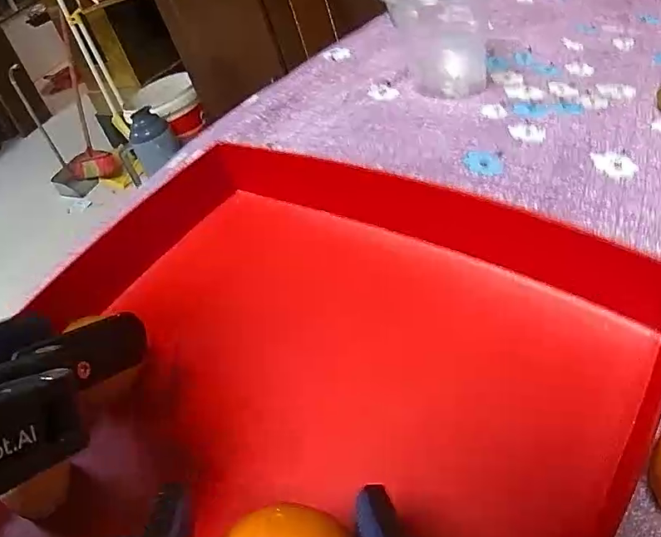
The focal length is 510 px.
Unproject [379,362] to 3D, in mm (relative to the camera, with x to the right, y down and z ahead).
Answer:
(18, 33, 179)

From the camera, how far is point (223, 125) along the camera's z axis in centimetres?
33.7

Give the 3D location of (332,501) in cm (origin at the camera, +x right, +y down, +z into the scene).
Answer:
(0.2, 7.0, 14.3)

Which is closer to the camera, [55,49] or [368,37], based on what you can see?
[368,37]

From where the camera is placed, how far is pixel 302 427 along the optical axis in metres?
0.165

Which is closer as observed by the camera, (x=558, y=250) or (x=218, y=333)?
(x=558, y=250)

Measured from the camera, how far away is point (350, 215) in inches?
9.38

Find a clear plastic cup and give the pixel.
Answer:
[440,24]

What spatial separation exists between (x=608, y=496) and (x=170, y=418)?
0.154 m

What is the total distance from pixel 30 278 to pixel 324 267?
1.848 m

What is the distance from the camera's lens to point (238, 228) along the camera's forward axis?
256 millimetres

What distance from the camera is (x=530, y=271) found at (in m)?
0.188

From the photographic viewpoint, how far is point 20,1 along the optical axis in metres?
3.551

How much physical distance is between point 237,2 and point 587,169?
1326mm

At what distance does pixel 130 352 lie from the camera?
159 millimetres

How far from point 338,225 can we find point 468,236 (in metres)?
0.065

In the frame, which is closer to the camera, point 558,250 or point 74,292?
point 558,250

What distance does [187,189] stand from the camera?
0.257 metres
